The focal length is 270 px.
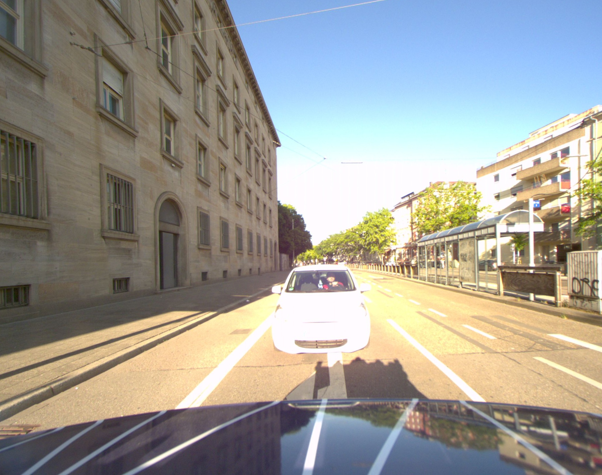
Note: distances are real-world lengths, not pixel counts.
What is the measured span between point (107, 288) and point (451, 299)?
12452 mm

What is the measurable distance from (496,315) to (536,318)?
907mm

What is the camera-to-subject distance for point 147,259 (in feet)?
38.6

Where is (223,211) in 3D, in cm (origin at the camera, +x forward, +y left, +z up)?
(2027, 549, 181)

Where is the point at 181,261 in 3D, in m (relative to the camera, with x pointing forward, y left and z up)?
(14.69, 6.19, -1.31)

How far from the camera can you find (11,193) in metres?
7.10

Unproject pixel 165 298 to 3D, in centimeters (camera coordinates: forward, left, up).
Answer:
(1169, 565, -264)

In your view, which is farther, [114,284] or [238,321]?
[114,284]

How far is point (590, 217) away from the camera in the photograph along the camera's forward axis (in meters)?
22.1

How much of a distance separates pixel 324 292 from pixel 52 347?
5.37 metres

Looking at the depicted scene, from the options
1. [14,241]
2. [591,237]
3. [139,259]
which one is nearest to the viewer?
[14,241]

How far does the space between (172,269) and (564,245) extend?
4396 cm

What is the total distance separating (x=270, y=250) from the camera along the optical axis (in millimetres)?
35707

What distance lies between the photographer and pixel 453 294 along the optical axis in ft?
36.1

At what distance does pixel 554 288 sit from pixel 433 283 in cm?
969

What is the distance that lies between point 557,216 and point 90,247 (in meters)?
40.3

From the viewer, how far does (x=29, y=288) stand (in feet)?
23.9

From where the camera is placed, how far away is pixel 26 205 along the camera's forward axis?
756 centimetres

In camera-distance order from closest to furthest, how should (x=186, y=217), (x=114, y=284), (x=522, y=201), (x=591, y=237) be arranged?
(x=114, y=284) → (x=186, y=217) → (x=591, y=237) → (x=522, y=201)

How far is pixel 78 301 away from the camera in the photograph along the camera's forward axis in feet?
28.0

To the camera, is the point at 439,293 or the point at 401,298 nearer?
the point at 401,298

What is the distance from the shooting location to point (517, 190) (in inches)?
1367

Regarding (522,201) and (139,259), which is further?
(522,201)
